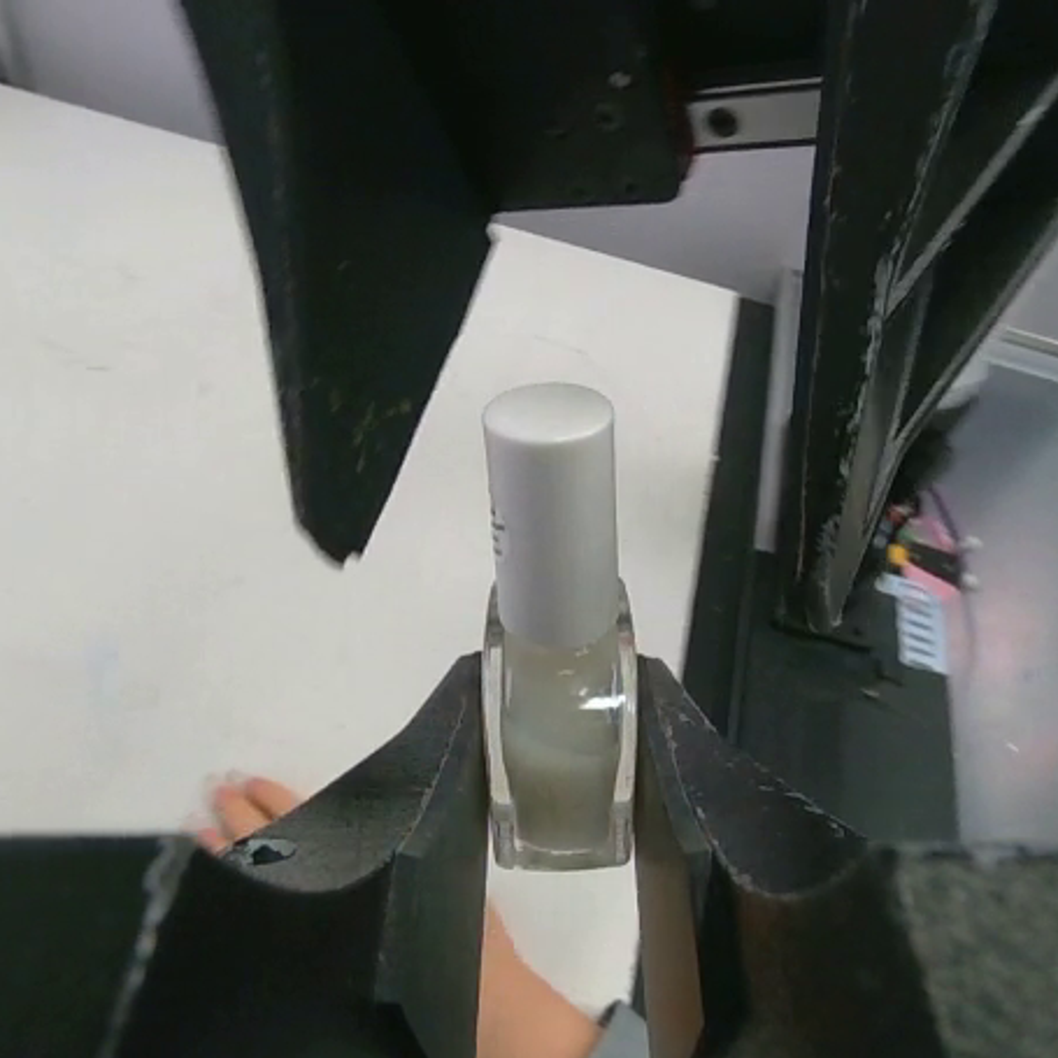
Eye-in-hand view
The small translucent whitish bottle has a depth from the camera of 12cm.
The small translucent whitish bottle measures 2cm across.
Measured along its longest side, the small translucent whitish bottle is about 7cm.
